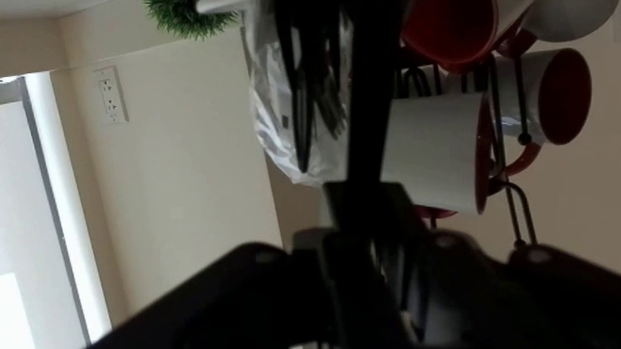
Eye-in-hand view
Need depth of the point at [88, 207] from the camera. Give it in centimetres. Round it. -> Its depth is about 117 centimetres.
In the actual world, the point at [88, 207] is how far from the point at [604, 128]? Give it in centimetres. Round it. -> Best guess: 101 centimetres.
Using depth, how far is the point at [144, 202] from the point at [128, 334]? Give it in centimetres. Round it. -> Around 108 centimetres.
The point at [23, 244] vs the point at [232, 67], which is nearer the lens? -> The point at [232, 67], I think.
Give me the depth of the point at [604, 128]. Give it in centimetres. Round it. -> It's roughly 101 centimetres from the lens.
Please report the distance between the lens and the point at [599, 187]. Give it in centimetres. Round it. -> I'd say 105 centimetres.
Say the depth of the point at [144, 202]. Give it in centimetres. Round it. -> I'd estimate 113 centimetres.
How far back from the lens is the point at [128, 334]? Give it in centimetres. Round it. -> Somewhere near 9 centimetres.
